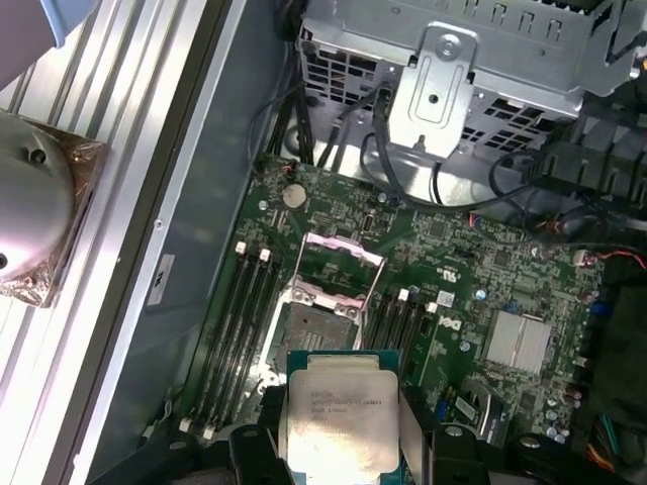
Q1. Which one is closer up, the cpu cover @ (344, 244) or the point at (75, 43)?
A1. The cpu cover @ (344, 244)

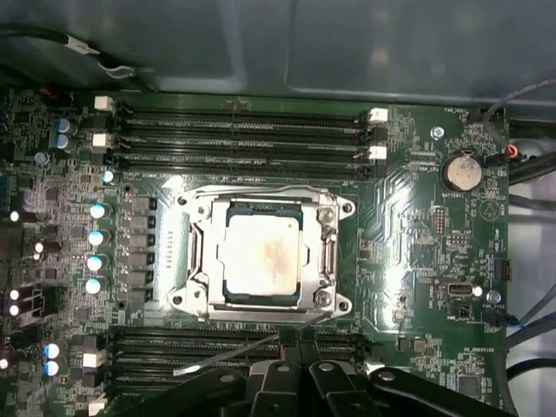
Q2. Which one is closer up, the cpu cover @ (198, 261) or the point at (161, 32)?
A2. The point at (161, 32)

